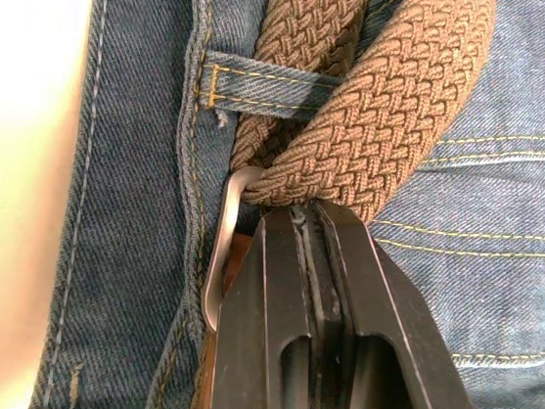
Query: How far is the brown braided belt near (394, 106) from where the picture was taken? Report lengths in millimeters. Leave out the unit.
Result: 88
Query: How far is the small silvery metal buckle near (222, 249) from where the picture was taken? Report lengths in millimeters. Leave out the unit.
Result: 95
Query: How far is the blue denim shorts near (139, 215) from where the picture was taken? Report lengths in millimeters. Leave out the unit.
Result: 96
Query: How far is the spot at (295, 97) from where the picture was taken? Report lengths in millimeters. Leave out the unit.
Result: 99
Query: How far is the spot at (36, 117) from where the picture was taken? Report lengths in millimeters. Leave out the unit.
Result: 96
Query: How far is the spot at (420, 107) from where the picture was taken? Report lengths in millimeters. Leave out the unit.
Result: 89
